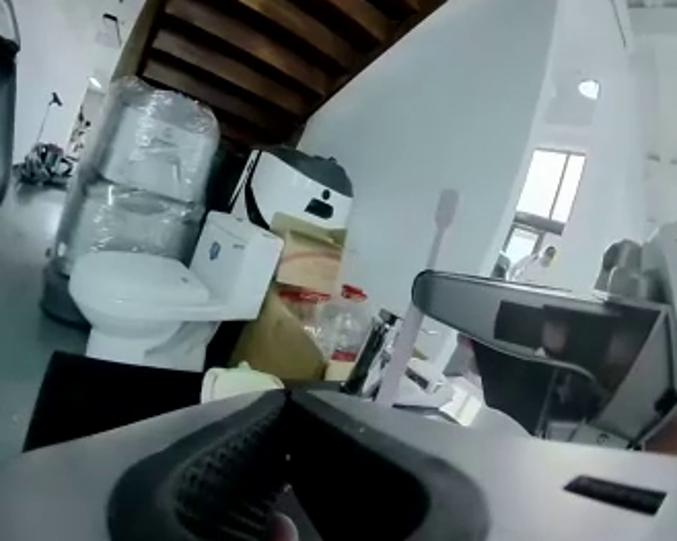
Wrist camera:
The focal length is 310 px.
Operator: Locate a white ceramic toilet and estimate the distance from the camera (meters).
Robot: (x=140, y=286), 0.83 metres
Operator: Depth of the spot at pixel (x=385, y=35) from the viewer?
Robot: Approximately 1.60 metres.
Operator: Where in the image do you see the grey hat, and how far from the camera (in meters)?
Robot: Not visible.
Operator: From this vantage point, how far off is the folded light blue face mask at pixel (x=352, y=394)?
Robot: Not in the image.
